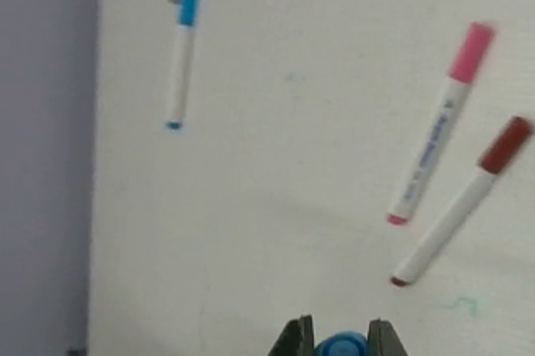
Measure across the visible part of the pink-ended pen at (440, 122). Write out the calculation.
Actual size ~ 12.1 cm
Endpoints: (396, 223), (484, 24)
Apparent size = sqrt((484 - 396)**2 + (223 - 24)**2) = 218 px
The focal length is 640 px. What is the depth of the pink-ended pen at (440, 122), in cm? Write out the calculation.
Depth = focal length * actual size / apparent size = 640 * 12.1 / 218 = 35.5 cm
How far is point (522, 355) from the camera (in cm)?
32.7
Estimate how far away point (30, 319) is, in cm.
75.9
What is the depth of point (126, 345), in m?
0.68
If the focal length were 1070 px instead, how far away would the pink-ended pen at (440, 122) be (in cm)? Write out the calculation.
Depth = focal length * actual size / apparent size = 1070 * 12.1 / 218 = 59.4 cm
